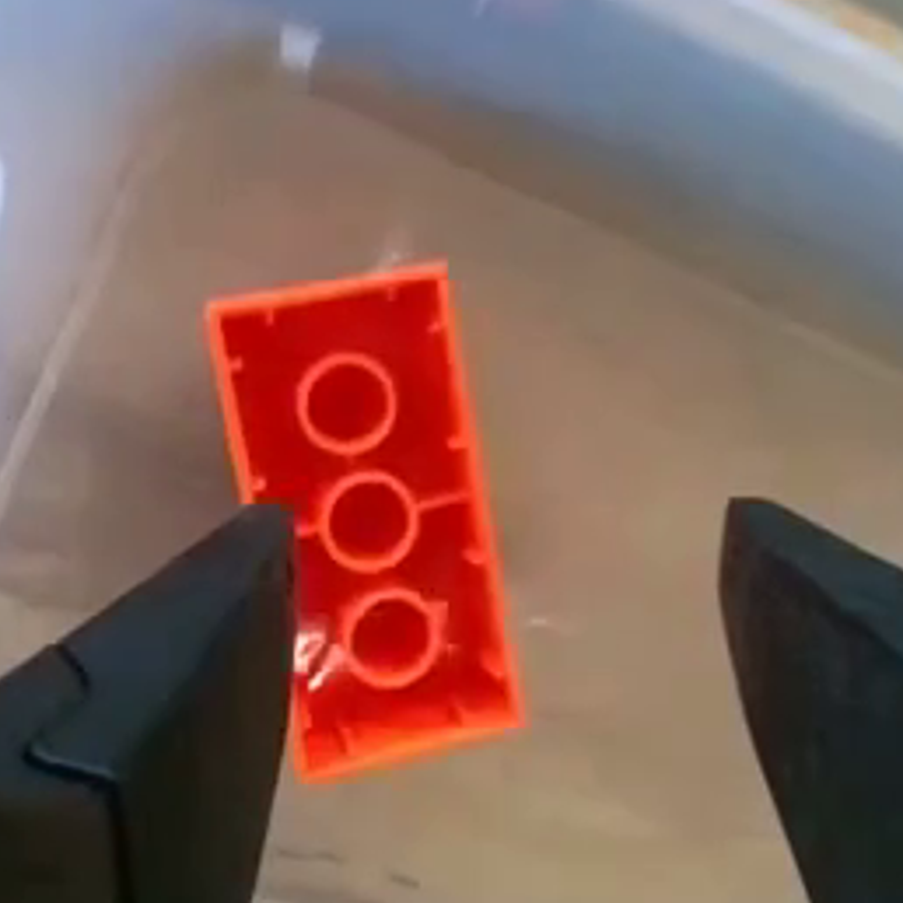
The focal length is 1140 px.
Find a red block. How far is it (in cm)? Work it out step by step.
Location: (362, 523)
Opposite edges: (323, 283), (410, 754)
Span in pixels = √((410 - 323)² + (754 - 283)²) = 479 px
Actual span ≈ 6.5 cm
Depth = focal length · actual span / span in pixels = 1140 · 6.5 / 479 = 15.5 cm
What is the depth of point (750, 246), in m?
0.184
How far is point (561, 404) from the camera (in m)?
0.183
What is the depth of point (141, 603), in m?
0.082
